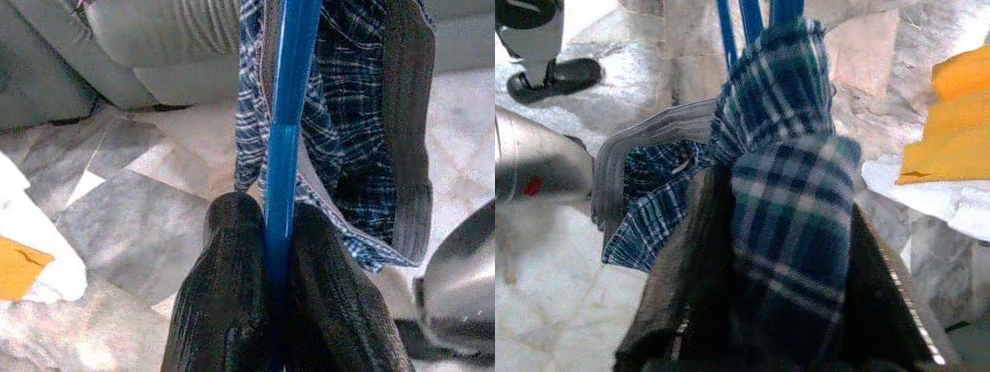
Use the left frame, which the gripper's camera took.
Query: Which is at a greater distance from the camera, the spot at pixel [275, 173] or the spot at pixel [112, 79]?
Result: spot at pixel [112, 79]
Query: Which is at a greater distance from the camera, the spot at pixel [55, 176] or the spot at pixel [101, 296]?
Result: spot at pixel [55, 176]
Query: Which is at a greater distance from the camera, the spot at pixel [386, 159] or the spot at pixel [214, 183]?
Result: spot at pixel [214, 183]
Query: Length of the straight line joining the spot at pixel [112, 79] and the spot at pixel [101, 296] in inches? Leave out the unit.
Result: 23.2
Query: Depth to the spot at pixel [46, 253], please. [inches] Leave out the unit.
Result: 30.7
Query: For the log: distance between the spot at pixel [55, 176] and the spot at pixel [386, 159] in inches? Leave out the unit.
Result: 45.5
